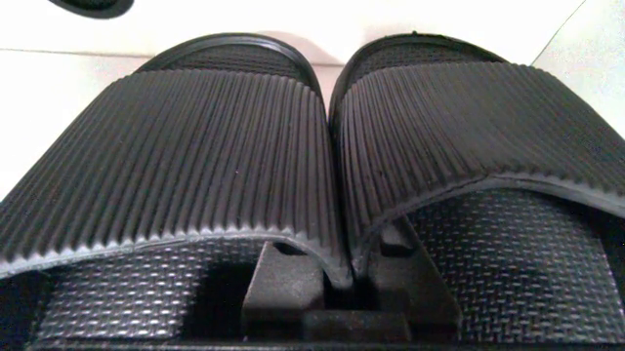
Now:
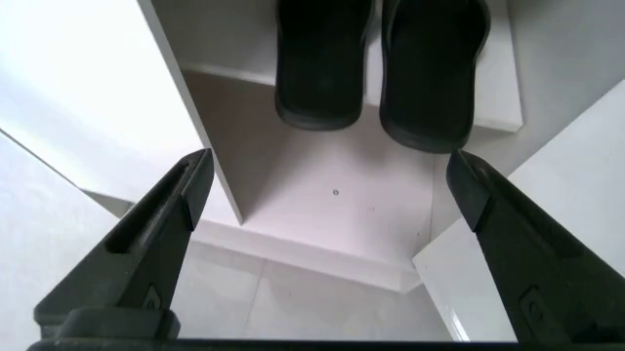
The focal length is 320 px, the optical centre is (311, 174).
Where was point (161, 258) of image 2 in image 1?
on the gripper
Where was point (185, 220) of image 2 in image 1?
on the gripper
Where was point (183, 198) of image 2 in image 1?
on the gripper
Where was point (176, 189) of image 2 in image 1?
on the gripper
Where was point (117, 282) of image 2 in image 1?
on the gripper
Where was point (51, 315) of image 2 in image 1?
on the gripper
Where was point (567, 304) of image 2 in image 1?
on the gripper
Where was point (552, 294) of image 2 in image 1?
on the gripper
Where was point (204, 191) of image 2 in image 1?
on the gripper
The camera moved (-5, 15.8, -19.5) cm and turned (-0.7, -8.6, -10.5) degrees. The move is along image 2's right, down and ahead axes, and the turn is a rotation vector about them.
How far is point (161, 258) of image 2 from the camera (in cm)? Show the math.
Match in image 1: it moves with the camera, so can't triangulate
Depth by eye ≈ 8.3 cm
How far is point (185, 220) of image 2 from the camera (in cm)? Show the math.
Match in image 1: it moves with the camera, so can't triangulate
Depth by eye ≈ 10.0 cm
